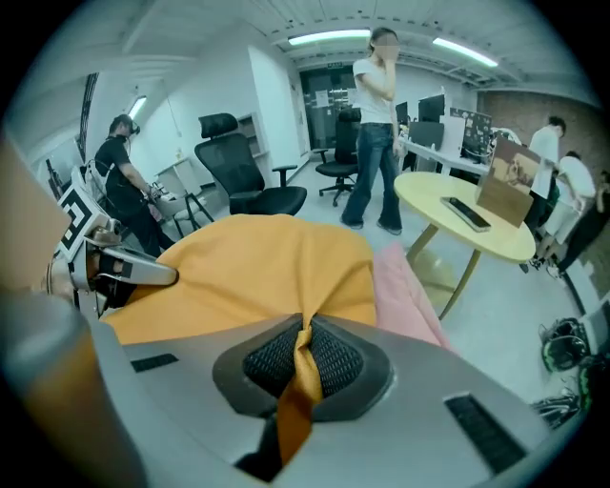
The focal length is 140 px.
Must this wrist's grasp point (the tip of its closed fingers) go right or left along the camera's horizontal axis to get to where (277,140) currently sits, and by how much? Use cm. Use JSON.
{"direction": "left", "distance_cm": 45.7}

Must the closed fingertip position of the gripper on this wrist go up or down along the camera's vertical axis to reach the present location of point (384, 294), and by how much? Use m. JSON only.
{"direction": "down", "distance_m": 0.064}

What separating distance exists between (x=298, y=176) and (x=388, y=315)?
3.059 metres

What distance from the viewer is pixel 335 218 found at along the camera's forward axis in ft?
5.207

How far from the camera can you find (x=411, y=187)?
0.427 m

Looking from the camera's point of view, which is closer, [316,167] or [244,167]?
[244,167]

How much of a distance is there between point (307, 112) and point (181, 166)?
11.462 feet

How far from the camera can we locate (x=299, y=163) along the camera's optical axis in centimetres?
323.9

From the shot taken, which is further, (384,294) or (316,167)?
(316,167)

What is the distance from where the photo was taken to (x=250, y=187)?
113.4cm

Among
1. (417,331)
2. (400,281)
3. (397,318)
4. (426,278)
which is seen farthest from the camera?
(426,278)

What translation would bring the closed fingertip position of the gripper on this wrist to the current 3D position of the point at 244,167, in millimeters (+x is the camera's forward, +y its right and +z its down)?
(959, -498, -697)

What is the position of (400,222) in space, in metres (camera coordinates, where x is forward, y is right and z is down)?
(1.240, 0.921, -0.215)

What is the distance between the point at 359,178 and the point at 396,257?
3.088 feet

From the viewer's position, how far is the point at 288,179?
267.3 centimetres

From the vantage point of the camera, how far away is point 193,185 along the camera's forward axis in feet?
7.690

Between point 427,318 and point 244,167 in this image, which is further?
point 244,167

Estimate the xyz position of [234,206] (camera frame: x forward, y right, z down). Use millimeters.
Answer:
(1007, -529, -289)

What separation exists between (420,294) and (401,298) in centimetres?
4.9

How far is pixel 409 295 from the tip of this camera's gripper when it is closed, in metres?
0.298

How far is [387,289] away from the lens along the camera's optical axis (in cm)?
31.1

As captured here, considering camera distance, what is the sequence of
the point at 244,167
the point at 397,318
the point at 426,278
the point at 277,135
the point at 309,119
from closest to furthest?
the point at 397,318 < the point at 426,278 < the point at 244,167 < the point at 277,135 < the point at 309,119

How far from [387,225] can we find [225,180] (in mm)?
1460

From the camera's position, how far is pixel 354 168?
1529 millimetres

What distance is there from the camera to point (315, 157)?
3884 millimetres

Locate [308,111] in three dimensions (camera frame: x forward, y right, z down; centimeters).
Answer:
(321.9, 8.5, -373.7)

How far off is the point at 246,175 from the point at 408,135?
193.1 centimetres
